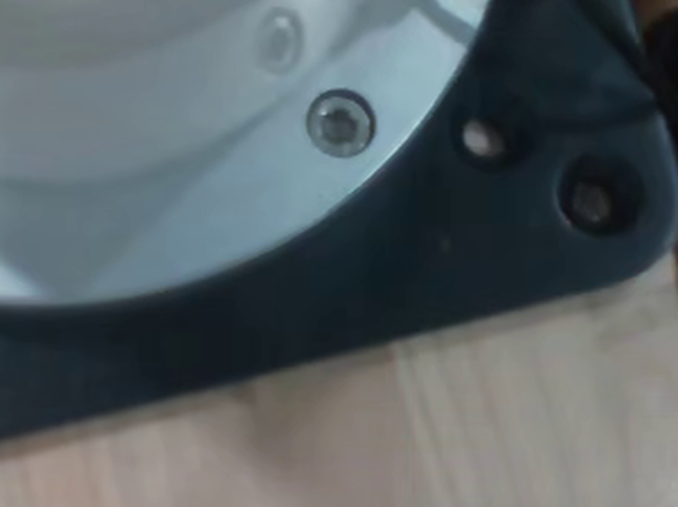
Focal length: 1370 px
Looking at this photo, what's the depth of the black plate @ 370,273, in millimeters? That's 169 millimeters.
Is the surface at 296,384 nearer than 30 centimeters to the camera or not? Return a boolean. True
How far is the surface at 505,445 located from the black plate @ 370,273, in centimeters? Straight line: 3.4 centimeters.
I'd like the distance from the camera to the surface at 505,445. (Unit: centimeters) Looks like 18.5 centimeters.
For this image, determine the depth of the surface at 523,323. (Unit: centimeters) 18.9 centimeters from the camera.
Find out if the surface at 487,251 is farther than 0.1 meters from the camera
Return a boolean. True
